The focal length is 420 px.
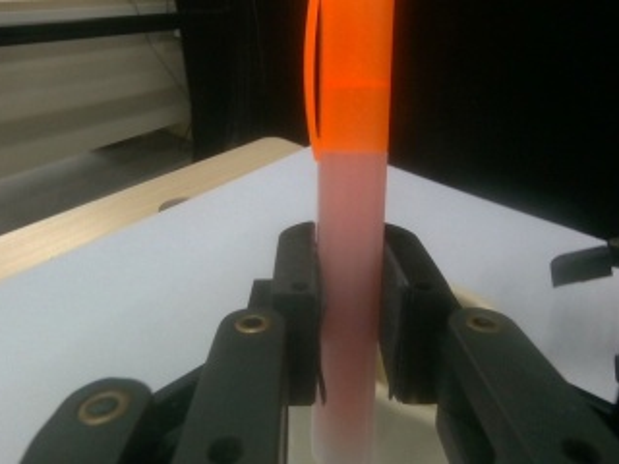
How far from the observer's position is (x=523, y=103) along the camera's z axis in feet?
2.237

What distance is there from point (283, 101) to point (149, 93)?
23.60 inches

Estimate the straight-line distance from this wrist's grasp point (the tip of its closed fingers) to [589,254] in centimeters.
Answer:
27.2

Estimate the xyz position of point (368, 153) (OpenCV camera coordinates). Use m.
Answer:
(0.012, -0.015, 0.082)

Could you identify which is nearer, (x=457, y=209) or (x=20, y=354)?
(x=20, y=354)

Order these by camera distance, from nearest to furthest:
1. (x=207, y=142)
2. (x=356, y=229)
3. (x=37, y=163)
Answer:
1. (x=356, y=229)
2. (x=37, y=163)
3. (x=207, y=142)

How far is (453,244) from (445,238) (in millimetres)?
11

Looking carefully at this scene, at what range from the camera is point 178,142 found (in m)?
2.155

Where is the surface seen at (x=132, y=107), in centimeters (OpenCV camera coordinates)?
(-68.3, -48.2, 159.6)

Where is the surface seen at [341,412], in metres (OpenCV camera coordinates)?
(0.007, 0.040, 0.093)

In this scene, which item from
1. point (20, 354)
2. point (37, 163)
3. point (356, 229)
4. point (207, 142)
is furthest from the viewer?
point (207, 142)

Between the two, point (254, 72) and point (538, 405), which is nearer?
point (538, 405)

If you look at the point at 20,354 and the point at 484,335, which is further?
the point at 20,354

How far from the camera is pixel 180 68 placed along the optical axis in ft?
5.578

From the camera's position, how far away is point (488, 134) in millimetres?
734

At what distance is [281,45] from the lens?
4.298 ft

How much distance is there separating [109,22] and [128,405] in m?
1.210

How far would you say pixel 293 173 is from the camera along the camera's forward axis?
0.543 metres

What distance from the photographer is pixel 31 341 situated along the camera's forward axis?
0.291 meters

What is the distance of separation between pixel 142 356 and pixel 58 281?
11.5cm

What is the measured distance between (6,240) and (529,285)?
51.2 centimetres

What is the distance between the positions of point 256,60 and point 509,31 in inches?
35.92

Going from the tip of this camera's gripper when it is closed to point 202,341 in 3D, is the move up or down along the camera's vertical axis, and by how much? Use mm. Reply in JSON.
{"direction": "down", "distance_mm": 74}

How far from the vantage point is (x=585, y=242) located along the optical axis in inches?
18.14

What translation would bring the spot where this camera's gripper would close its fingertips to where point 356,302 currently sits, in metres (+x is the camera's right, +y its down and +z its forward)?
(0.001, 0.008, -0.024)

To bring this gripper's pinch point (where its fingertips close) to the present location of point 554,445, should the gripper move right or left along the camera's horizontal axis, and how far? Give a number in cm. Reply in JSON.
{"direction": "right", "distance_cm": 1.8}

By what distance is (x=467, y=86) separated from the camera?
2.398ft
